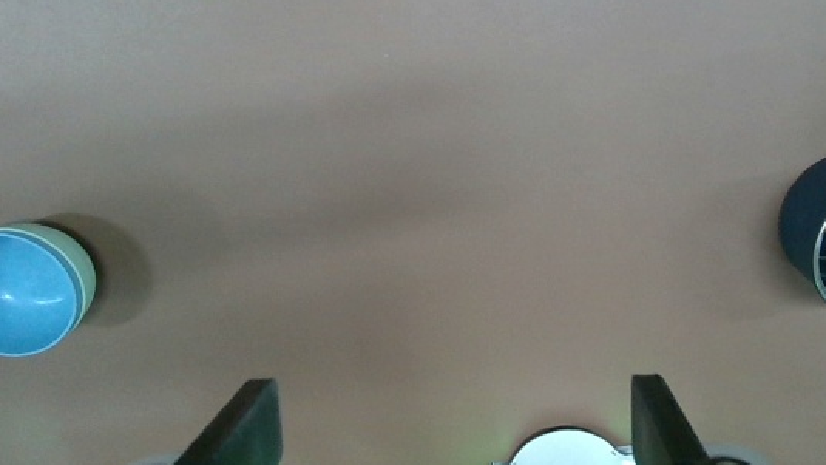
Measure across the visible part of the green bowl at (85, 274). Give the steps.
True size ≈ 12.9 cm
Edges: (48, 226), (48, 348)
Size in the image = 348 - 226 = 122 px
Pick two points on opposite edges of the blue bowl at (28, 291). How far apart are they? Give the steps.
True size ≈ 12.9 cm
Edges: (48, 226), (48, 348)
Size in the image = 348 - 226 = 122 px
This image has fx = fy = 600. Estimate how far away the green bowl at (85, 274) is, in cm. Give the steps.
Distance from the camera = focal length * true size / size in the image = 600 * 12.9 / 122 = 63.4 cm
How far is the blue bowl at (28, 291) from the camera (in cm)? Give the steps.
Distance from the camera = focal length * true size / size in the image = 600 * 12.9 / 122 = 63.4 cm
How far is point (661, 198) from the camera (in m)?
0.651
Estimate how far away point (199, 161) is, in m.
0.631
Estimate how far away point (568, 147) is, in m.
0.632
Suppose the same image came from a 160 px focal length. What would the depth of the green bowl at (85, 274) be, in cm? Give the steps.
Distance from the camera = focal length * true size / size in the image = 160 * 12.9 / 122 = 16.9 cm
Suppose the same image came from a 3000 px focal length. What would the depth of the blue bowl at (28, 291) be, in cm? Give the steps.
Distance from the camera = focal length * true size / size in the image = 3000 * 12.9 / 122 = 317.2 cm
